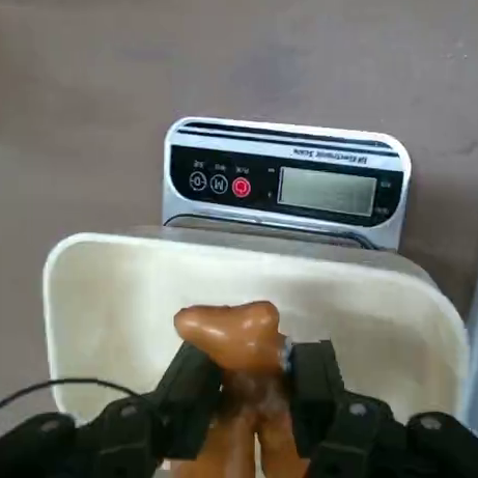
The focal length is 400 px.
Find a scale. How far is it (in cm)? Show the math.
Location: (291, 183)
Opposite edges: (164, 167), (406, 194)
Apparent size = √((406 - 164)² + (194 - 167)²) = 244 px
Real size ≈ 14.6 cm
Depth = focal length · real size / apparent size = 400 · 14.6 / 244 = 23.9 cm
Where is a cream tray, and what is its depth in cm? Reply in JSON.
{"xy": [87, 302], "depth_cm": 22.0}
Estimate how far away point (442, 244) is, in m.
0.234
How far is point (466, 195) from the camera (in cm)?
22.5
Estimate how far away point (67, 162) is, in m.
0.290
